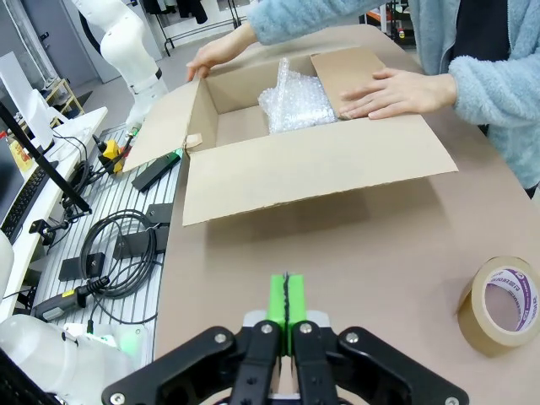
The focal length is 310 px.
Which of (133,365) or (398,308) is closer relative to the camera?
(398,308)

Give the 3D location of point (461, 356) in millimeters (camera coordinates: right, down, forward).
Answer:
(218, 168, 267)

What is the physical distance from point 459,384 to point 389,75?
43.4 cm

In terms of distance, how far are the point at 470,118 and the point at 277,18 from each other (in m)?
0.374

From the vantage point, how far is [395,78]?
396 millimetres

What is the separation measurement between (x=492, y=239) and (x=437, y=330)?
16.0 cm

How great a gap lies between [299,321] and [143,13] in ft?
13.728

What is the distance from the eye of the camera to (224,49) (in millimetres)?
527

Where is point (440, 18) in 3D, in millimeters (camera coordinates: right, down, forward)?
(324, -366, 428)

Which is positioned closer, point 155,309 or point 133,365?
point 133,365

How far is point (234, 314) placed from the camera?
1.193 feet

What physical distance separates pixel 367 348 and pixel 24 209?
106.3 centimetres

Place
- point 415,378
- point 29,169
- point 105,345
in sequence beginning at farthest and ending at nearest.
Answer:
point 29,169 → point 105,345 → point 415,378

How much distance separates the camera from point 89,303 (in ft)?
1.890

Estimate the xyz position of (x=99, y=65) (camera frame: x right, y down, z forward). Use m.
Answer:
(-2.541, -2.148, 3.606)

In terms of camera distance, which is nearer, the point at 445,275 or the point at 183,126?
the point at 445,275

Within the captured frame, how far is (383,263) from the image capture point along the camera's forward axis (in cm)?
36.5

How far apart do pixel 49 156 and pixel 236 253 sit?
3.289 ft

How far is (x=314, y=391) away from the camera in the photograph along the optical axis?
7.3 cm

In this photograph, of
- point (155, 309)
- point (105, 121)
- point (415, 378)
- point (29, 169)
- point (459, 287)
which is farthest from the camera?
point (105, 121)

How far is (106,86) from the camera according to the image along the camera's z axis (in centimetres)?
362.2

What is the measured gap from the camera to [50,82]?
2.411m

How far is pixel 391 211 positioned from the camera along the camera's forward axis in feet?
1.346
